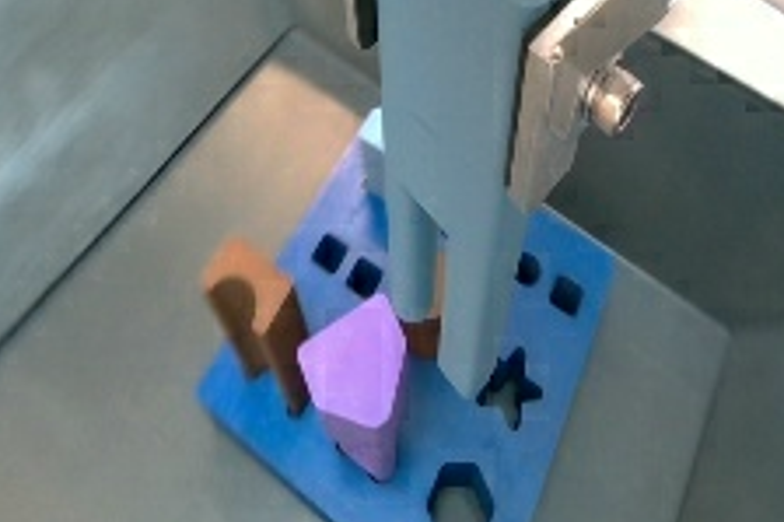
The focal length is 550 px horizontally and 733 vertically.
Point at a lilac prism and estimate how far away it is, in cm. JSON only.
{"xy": [355, 369], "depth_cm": 28.0}
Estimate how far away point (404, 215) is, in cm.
19.3
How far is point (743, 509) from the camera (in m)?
0.360
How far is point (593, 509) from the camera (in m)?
0.393
